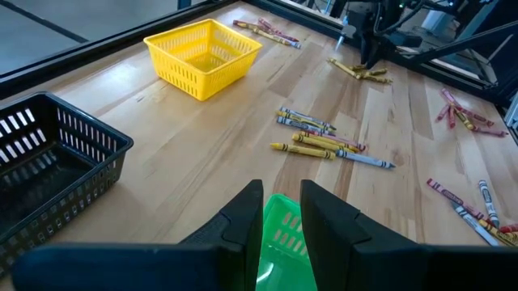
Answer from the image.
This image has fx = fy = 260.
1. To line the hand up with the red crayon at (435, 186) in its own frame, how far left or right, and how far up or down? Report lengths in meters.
The gripper should go 0.239m right and 0.123m down.
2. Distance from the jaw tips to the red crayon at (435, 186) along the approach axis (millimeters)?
234mm forward.
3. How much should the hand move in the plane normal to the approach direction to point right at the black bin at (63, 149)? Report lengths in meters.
It's 0.214m left and 0.038m down.
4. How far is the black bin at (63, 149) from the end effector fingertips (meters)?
Close to 0.267m.
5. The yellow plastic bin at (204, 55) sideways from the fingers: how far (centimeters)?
From here, 11.2cm left.
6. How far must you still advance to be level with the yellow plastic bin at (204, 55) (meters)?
Close to 0.399m.
